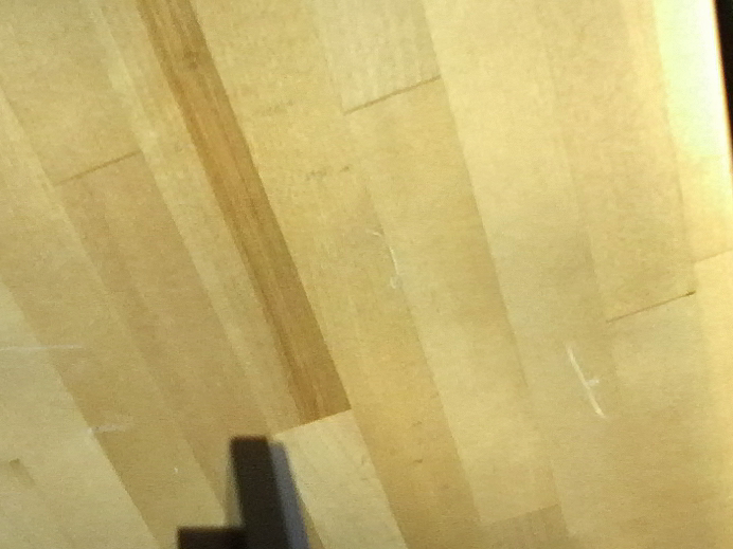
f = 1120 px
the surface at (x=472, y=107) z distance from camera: 33.4 cm.
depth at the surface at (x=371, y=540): 41.4 cm.
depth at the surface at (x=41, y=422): 36.1 cm.
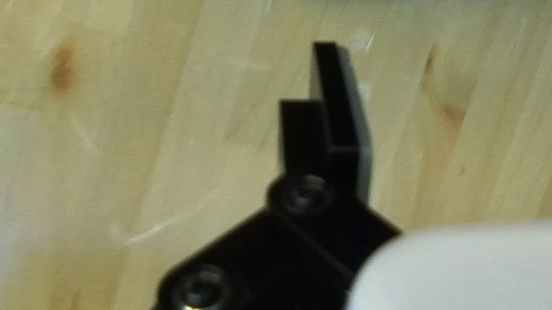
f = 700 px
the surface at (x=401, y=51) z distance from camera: 32.0 cm.
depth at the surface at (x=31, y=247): 32.1 cm.
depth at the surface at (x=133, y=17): 29.6 cm.
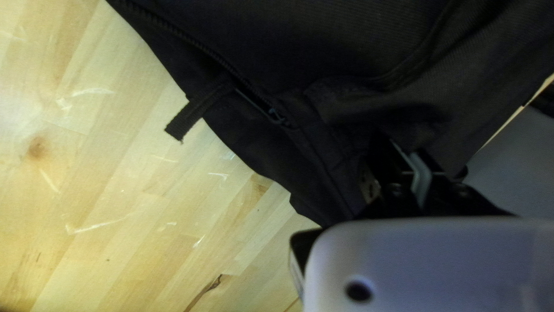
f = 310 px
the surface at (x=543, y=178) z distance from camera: 50.6 cm.
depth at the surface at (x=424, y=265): 6.8 cm.
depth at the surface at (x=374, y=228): 7.8 cm.
